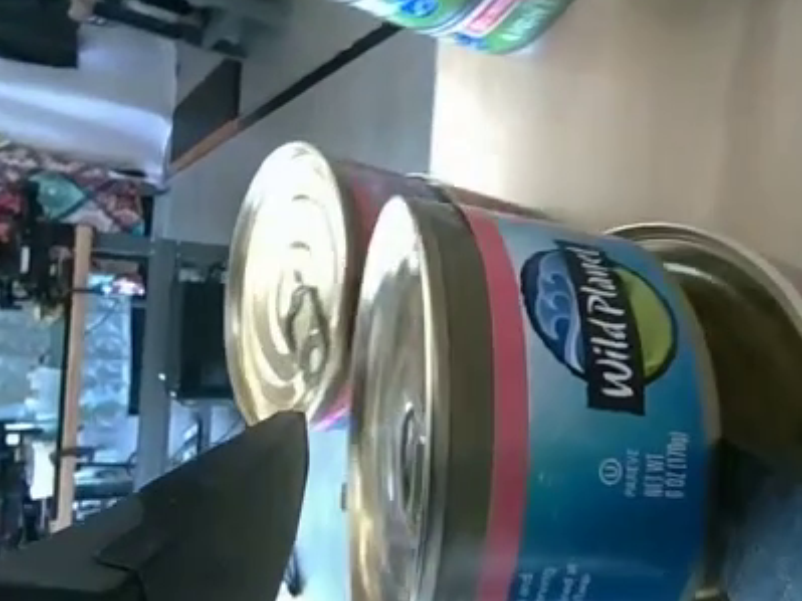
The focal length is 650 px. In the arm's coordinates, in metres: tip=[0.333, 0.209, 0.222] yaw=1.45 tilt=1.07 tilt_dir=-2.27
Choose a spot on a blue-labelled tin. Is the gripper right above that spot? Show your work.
Blue-labelled tin: at (579, 445)
Going straight down, the gripper lands at: (774, 438)
Error right in the picture ≈ 0.022 m (measured parallel to the ground, though from here the point appears left of the landing spot)
Error up in the picture ≈ 0.000 m
Picture right, in the arm's axes = (cos(yaw), sin(yaw)) = (cos(1.45), sin(1.45)) = (0.121, 0.993)
Picture up, in the arm's axes = (-sin(yaw), cos(yaw)) = (-0.993, 0.121)
Move = error right × picture right + error up × picture up = 0.022 × (0.121, 0.993) + 0.000 × (-0.993, 0.121) = (0.003, 0.022) m
New position = tip + move = (0.333, 0.209) + (0.003, 0.022) = (0.336, 0.231) m
Distance to move = √(0.003² + 0.022²) = 0.022 m
Lined up (within 0.02 m)? 0.022 ≥ 0.02, so no
